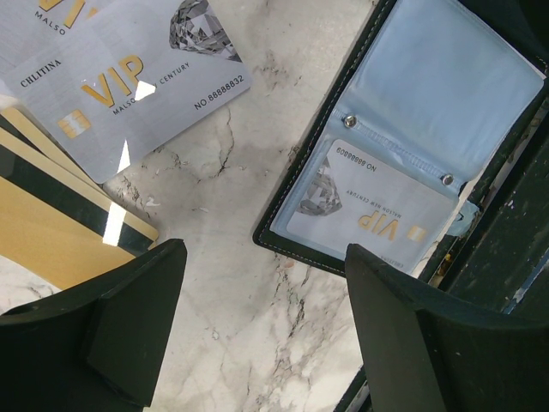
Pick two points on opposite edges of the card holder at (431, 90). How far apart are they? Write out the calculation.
True span ≈ 14.9 cm
Edge pixels: (335, 272), (476, 17)
Apparent span = √((476 - 335)² + (272 - 17)²) = 291 px
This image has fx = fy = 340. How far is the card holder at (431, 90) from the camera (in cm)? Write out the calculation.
Depth = focal length × true span / apparent span = 340 × 14.9 / 291 = 17.4 cm
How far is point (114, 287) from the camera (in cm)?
9.1
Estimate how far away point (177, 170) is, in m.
0.165
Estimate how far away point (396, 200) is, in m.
0.185
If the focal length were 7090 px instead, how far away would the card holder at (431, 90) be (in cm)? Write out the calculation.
Depth = focal length × true span / apparent span = 7090 × 14.9 / 291 = 363.0 cm
